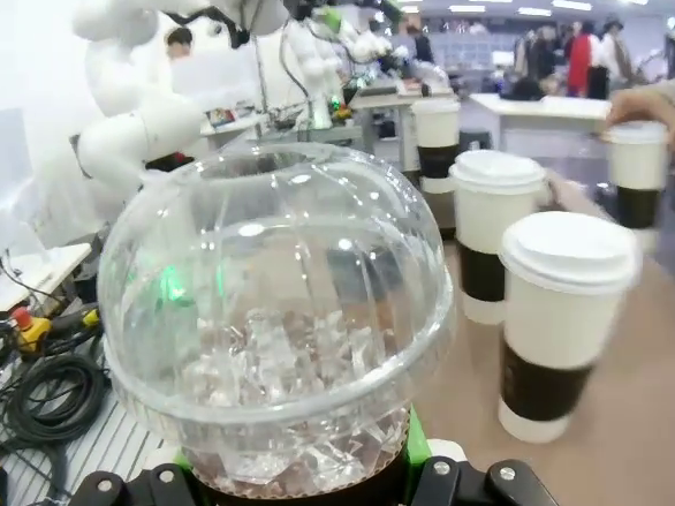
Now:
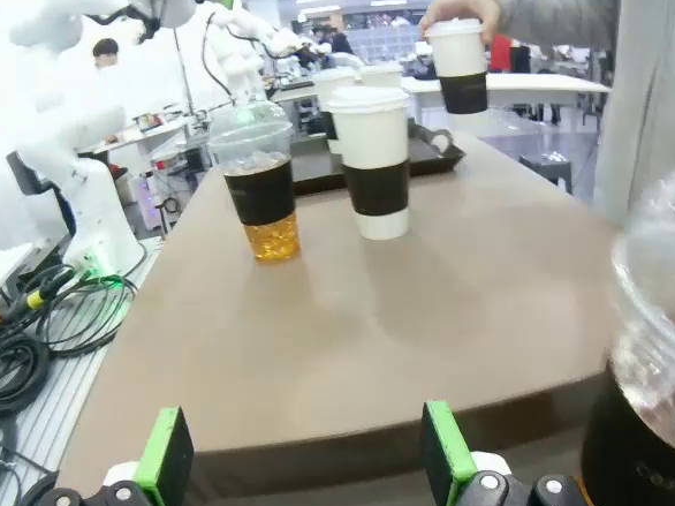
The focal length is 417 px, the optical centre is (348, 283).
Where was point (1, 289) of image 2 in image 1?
[54, 294]
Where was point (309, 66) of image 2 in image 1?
[390, 72]
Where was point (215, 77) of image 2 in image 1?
[293, 76]
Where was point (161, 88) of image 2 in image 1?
[235, 81]
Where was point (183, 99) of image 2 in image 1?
[257, 96]
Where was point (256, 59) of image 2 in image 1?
[334, 59]
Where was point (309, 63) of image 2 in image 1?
[390, 70]
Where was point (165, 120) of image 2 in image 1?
[237, 116]
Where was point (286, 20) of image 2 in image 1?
[363, 17]
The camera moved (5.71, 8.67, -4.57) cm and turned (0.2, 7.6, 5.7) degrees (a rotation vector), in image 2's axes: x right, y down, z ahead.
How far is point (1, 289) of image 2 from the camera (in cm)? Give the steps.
Match in image 1: (54, 294)
Lens distortion: too large to triangulate
Depth by eye ≈ 79.4 cm
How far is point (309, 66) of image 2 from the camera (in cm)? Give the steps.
Match in image 1: (390, 72)
Lens distortion: too large to triangulate
Depth by eye ≈ 242.8 cm
